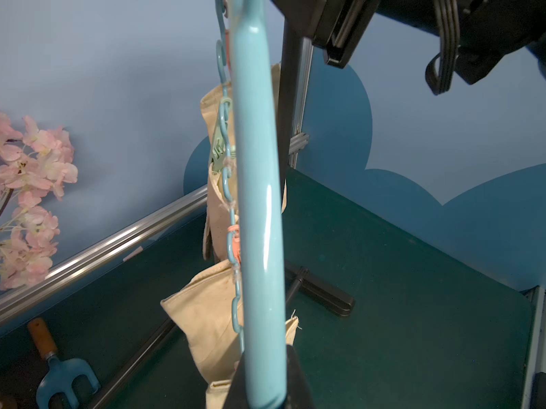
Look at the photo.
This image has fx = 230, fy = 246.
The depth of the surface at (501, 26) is 12.1 cm.
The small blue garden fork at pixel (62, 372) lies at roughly 32.6 cm from the camera.
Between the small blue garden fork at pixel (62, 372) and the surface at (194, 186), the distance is 40.7 cm.
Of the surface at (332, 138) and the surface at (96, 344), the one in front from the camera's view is the surface at (96, 344).
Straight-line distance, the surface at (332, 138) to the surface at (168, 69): 48.3 cm.
